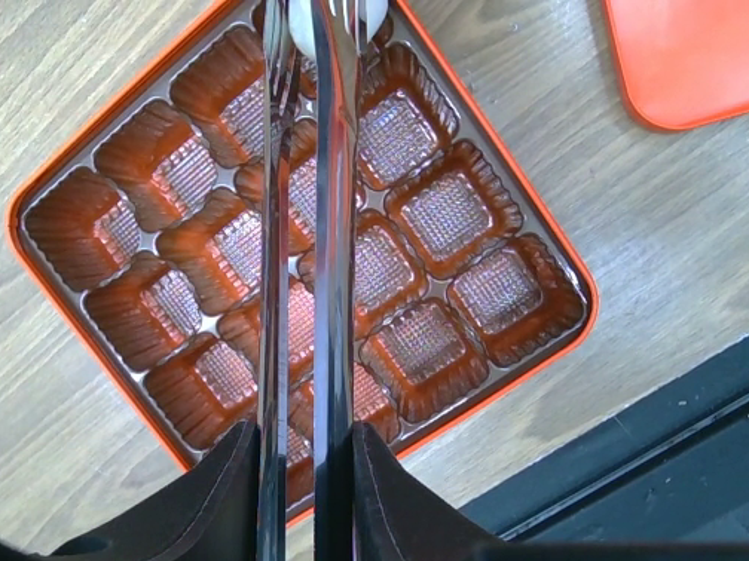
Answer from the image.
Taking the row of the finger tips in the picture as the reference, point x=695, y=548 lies below it.
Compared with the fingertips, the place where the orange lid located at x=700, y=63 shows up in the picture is higher.
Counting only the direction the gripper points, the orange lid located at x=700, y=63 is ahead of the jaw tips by 17 cm.
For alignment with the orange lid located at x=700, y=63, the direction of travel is right.
